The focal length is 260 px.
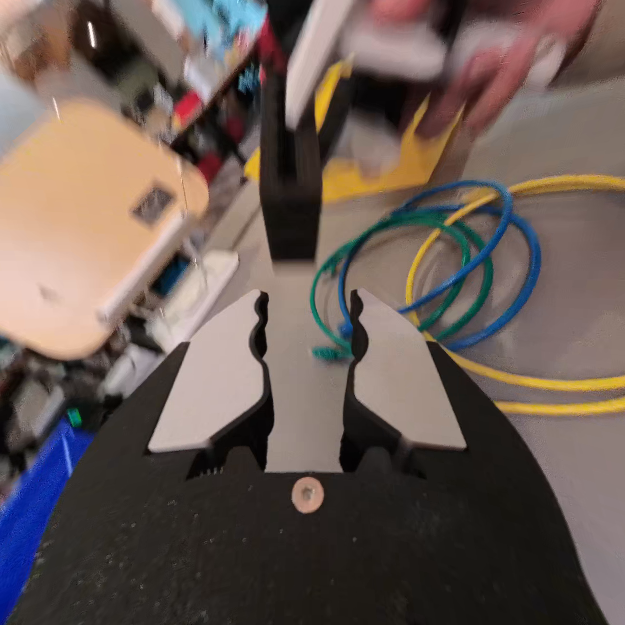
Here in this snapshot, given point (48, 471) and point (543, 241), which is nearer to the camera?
point (543, 241)

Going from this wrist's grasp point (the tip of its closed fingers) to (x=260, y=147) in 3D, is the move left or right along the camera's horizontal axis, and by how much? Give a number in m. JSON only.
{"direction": "left", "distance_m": 0.020}

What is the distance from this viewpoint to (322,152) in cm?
17.5

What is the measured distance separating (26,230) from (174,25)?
6111 millimetres

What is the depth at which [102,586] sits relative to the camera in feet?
0.128

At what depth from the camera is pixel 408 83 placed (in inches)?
6.58

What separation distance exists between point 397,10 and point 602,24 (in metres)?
0.132

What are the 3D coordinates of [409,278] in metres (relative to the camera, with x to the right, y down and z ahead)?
(0.090, -0.032, 0.242)

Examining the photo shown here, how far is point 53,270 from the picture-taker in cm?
36.2

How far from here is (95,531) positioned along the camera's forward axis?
4.8cm

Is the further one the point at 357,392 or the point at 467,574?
the point at 357,392

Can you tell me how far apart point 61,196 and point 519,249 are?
56.0 centimetres

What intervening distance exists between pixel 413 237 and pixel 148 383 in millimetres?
283

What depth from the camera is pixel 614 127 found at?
0.219 meters

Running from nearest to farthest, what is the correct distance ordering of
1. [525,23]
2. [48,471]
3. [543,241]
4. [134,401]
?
[134,401]
[525,23]
[543,241]
[48,471]

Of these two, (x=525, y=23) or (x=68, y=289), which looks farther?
(x=68, y=289)

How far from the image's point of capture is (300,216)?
0.348 feet

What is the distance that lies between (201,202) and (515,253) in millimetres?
428

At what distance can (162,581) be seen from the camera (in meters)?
0.039

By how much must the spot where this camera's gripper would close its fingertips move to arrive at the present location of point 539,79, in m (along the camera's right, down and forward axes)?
(0.131, -0.123, 0.007)

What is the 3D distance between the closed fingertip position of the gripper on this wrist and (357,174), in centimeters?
27.4

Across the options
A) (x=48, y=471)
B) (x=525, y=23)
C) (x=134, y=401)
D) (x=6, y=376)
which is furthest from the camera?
(x=6, y=376)

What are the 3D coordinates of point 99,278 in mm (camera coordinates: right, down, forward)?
(-306, -48, 377)

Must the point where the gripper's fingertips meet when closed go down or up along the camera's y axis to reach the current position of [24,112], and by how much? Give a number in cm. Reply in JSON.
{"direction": "up", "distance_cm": 313.9}

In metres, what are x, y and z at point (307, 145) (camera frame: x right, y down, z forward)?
(-0.002, -0.069, 0.109)

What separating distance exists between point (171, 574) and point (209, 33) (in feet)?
19.840

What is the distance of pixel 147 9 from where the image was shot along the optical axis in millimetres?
4245
